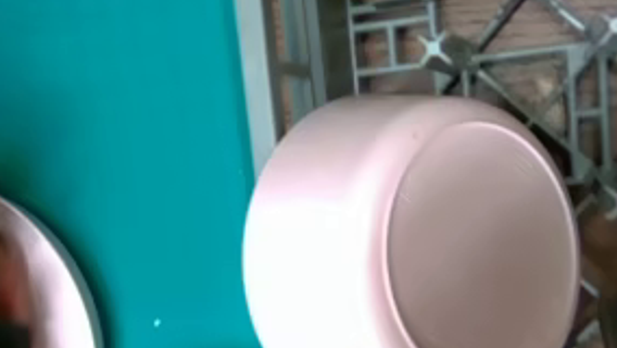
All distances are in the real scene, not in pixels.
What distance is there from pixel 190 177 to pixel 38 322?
0.12 m

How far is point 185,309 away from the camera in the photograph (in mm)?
366

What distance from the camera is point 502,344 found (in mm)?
200

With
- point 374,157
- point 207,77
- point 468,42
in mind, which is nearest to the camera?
point 374,157

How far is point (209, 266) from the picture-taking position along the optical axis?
359 millimetres

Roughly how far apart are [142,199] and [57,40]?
9.5 cm

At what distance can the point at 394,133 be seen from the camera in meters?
0.20

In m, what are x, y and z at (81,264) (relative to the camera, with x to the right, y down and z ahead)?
(-0.125, 0.050, 0.384)

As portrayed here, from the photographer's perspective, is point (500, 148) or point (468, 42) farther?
point (468, 42)

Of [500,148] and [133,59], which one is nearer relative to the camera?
[500,148]

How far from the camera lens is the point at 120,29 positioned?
362 millimetres

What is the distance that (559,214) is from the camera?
21.3 centimetres

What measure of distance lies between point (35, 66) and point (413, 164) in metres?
0.26

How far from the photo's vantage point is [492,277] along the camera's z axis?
0.659ft

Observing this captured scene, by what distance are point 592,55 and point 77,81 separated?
0.25 metres

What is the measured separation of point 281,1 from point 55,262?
0.668 feet

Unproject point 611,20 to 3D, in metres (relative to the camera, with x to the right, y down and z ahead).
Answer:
(0.116, -0.058, 0.277)

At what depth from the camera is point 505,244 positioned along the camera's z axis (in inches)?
8.01

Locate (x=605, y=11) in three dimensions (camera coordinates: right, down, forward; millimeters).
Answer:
(115, -62, 280)

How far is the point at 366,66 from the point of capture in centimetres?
30.6

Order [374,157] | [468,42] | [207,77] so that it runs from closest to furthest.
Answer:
[374,157] → [468,42] → [207,77]

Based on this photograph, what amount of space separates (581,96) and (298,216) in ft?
0.47

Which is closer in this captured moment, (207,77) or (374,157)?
(374,157)
